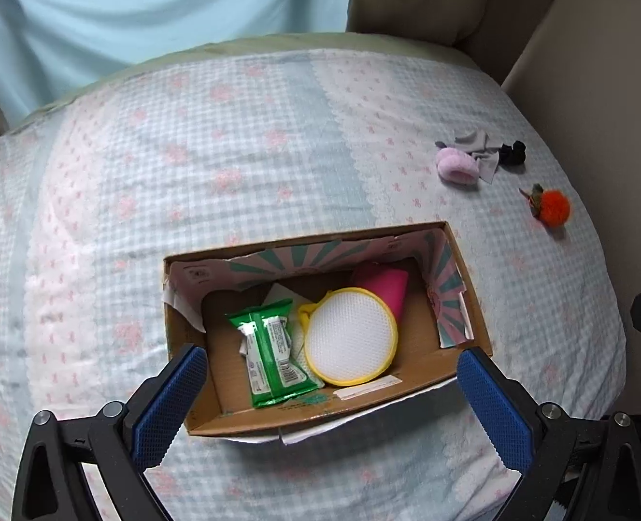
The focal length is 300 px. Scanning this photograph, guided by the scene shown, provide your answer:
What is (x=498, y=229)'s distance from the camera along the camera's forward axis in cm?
43.9

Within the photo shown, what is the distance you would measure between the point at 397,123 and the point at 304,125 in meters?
0.17

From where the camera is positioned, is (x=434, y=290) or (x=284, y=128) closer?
(x=434, y=290)

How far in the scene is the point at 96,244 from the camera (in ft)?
1.17

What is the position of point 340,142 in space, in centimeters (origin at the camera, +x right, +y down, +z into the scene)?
(3.2, -19.3, 46.0)

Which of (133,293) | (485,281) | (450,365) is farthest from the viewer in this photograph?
(485,281)

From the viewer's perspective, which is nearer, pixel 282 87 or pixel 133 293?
pixel 133 293

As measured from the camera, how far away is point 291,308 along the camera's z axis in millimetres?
350

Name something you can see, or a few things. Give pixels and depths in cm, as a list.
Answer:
- green wipes packet (271, 349): 29.8 cm
- magenta cloth (384, 283): 33.7 cm
- open brown cardboard box (475, 318): 28.9 cm

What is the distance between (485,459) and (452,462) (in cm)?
5.6

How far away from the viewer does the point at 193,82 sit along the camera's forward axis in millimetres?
476

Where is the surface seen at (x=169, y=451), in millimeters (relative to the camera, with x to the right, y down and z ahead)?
(-188, 231, 274)

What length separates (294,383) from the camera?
299 mm

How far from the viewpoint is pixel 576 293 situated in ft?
1.34

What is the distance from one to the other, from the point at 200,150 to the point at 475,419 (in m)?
0.57

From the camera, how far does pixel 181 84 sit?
47.4 centimetres

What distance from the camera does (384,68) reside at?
1.794ft

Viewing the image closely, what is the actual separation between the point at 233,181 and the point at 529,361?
53.0 centimetres
